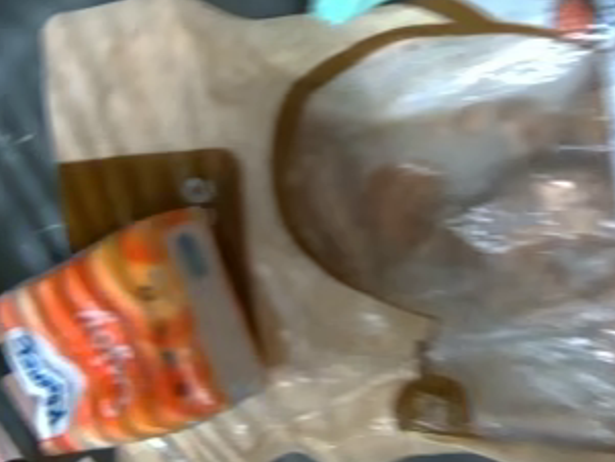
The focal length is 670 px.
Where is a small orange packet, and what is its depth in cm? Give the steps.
Position in the image: (129, 346)
Edge pixels: (91, 248), (160, 433)
Size in pixels = sqrt((160 - 91)**2 + (433 - 248)**2) = 197 px
True size ~ 5.1 cm
Depth = focal length * true size / size in pixels = 670 * 5.1 / 197 = 17.3 cm
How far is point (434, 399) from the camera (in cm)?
19.5
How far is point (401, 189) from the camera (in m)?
0.19
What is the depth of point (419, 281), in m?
0.19
